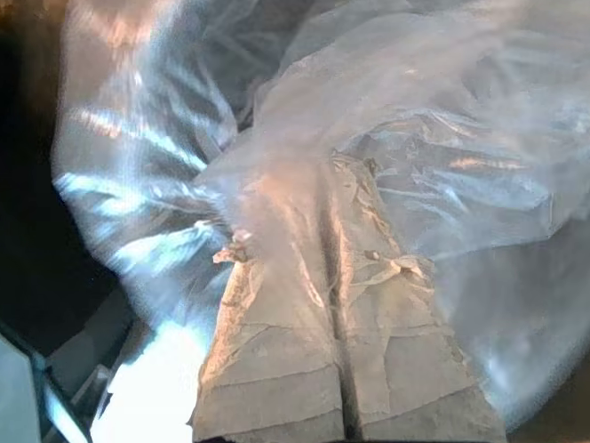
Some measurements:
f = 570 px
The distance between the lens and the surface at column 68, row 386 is 503mm.
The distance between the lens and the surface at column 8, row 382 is 452mm.
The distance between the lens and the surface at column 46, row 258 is 458mm.
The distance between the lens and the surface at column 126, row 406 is 856mm.
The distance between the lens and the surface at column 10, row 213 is 433mm.
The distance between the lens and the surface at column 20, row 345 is 433mm.
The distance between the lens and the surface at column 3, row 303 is 415mm.
